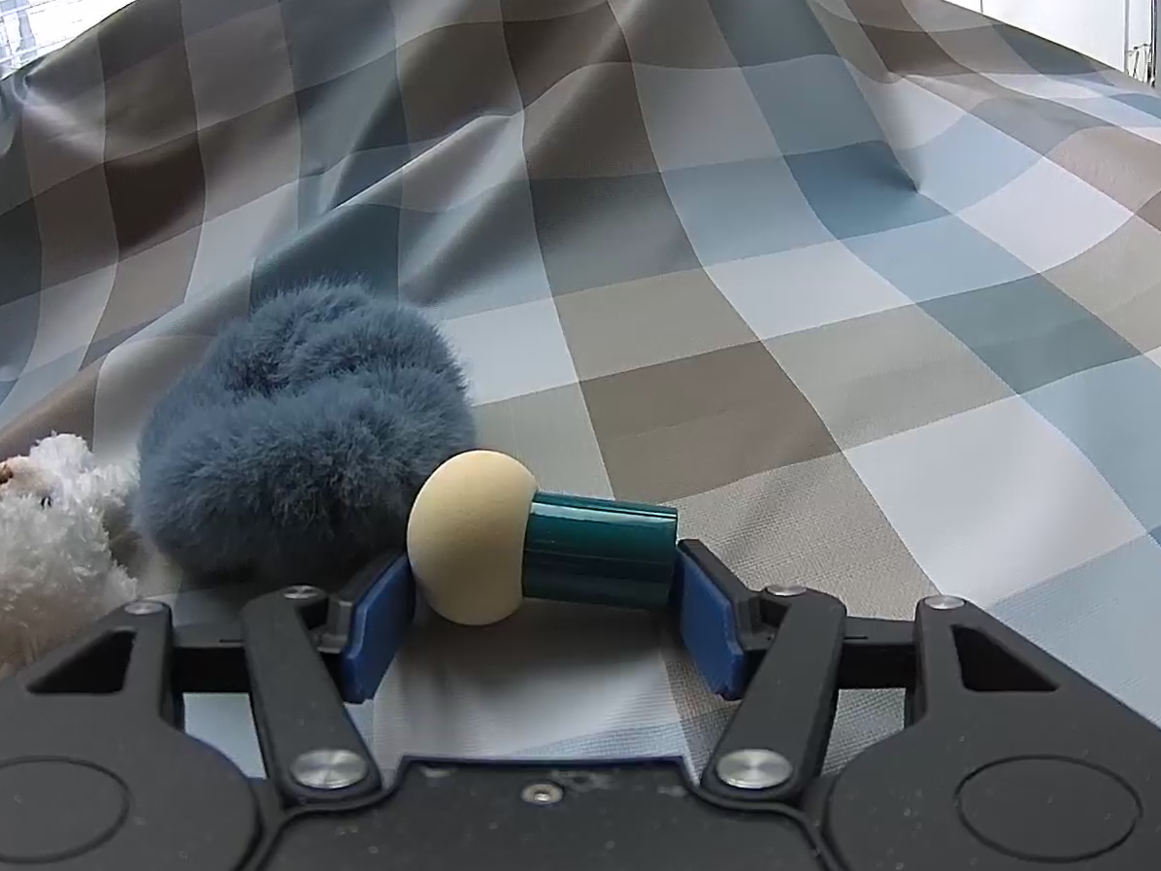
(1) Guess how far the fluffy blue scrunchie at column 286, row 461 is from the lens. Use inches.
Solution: 5.9
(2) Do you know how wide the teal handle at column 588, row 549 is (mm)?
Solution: 20
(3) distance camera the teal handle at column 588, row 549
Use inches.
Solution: 5.4
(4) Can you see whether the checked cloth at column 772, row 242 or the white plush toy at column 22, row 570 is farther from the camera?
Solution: checked cloth
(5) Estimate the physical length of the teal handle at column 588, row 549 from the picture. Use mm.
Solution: 29
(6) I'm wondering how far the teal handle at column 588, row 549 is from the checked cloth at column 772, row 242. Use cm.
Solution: 19.8
